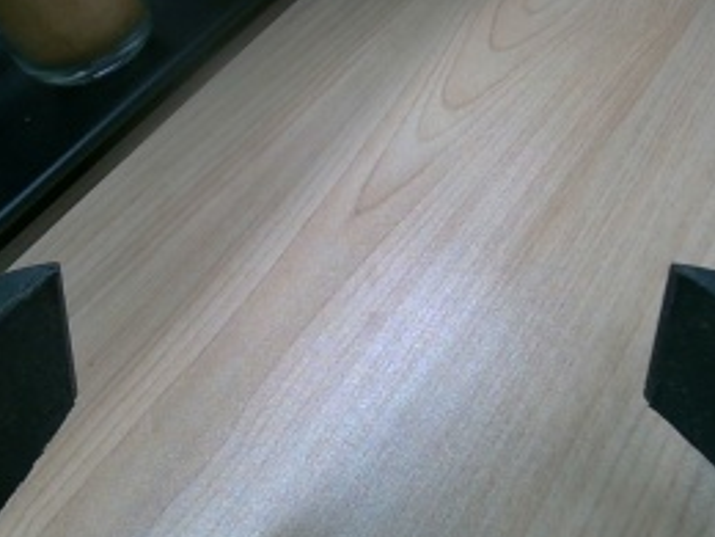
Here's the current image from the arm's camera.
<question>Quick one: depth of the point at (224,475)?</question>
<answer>6.1 in from the camera.</answer>
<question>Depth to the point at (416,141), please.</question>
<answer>I'd estimate 8.7 in.</answer>
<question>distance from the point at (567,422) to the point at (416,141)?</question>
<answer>They're about 4.5 in apart.</answer>
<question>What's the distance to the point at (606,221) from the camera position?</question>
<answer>That's 7.1 in.</answer>
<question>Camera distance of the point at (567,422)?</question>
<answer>I'd say 5.8 in.</answer>
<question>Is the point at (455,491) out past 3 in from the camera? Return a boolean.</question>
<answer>True</answer>
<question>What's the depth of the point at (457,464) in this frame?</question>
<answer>Somewhere near 5.7 in.</answer>
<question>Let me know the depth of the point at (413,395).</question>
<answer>6.2 in.</answer>
